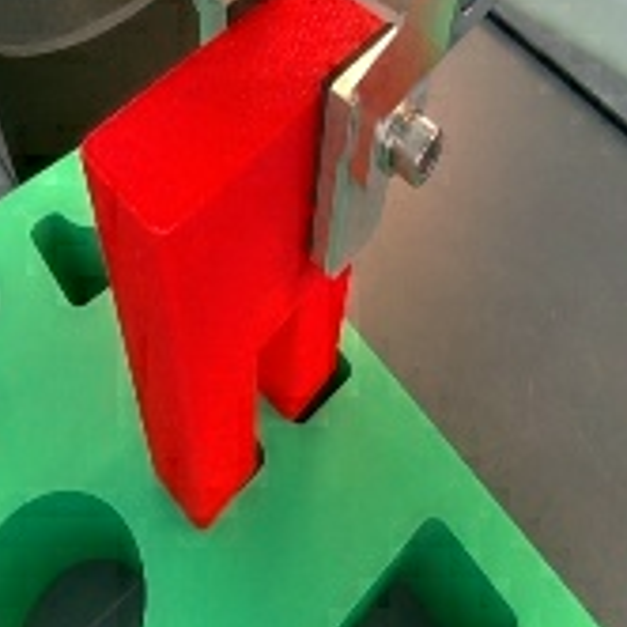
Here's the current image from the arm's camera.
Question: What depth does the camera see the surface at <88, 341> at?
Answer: The camera is 20.2 centimeters from the surface at <88, 341>.

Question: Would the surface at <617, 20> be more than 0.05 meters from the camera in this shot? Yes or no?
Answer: Yes

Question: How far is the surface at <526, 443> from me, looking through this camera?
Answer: Roughly 25.9 centimeters.

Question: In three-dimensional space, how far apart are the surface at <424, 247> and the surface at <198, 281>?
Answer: The distance is about 20.4 centimeters.

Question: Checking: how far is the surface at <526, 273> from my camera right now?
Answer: Approximately 30.0 centimeters.

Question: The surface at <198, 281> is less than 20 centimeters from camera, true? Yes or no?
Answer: Yes

